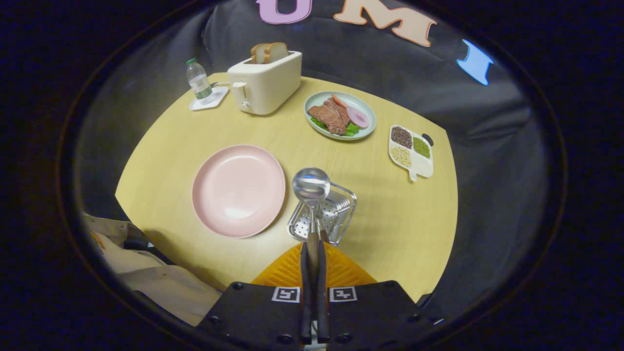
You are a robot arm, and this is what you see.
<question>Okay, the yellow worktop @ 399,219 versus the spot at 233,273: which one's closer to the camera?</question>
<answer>spot at 233,273</answer>
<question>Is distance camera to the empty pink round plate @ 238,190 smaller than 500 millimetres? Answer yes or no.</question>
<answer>Yes.</answer>
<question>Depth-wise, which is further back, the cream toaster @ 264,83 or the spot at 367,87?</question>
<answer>spot at 367,87</answer>
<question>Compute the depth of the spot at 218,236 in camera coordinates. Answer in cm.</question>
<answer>27.7</answer>
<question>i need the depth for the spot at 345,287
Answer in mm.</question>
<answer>66</answer>
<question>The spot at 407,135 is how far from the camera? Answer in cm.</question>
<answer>40.5</answer>
